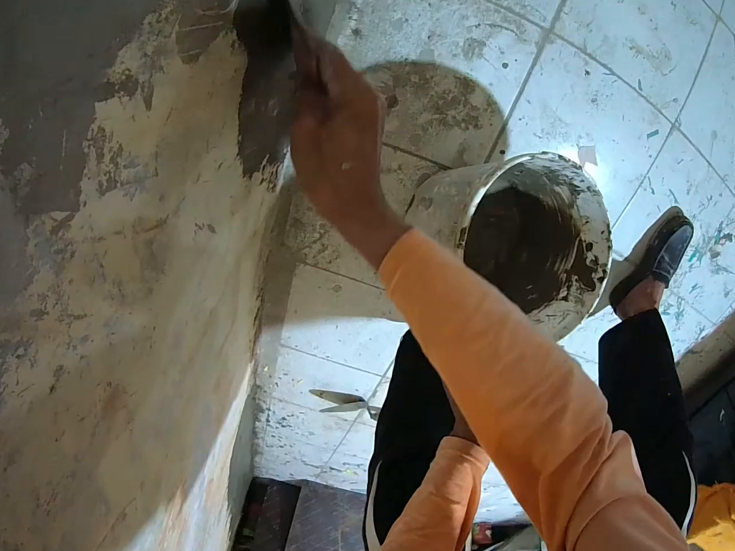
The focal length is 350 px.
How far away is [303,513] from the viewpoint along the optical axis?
5.080ft

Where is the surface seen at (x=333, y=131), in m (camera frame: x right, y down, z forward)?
(-0.023, -0.101, 0.231)

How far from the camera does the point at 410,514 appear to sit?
1.035 ft

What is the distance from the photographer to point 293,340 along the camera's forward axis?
2.962 ft

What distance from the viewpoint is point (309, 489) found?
5.355 feet

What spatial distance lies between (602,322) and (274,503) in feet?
5.949

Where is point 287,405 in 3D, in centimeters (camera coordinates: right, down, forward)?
(-28.2, 45.1, 114.7)

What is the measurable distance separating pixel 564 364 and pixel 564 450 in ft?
0.197

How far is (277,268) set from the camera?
2.461 feet

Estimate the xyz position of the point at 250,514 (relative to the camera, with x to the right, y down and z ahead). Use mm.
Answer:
(-664, 1322, 1550)

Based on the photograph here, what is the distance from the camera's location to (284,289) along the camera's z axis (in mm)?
787

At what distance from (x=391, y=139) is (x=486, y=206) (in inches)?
7.76

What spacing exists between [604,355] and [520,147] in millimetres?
459

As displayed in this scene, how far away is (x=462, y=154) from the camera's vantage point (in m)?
0.558

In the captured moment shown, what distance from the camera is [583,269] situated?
43.0 centimetres

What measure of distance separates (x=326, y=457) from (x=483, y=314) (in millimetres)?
1411

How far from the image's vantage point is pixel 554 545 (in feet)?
0.527

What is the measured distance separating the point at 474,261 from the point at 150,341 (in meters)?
0.518
